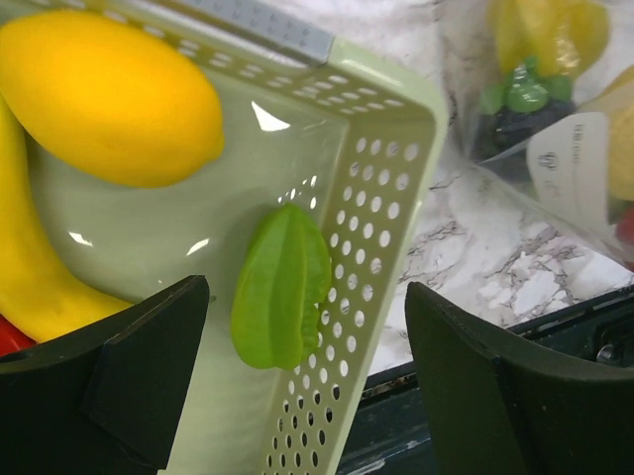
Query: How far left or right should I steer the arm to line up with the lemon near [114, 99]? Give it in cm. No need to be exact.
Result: Maybe 7 centimeters left.
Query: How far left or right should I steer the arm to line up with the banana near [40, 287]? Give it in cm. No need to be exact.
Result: Maybe 12 centimeters left.
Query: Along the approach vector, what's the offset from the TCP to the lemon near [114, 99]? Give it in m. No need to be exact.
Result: Looks like 0.05 meters.
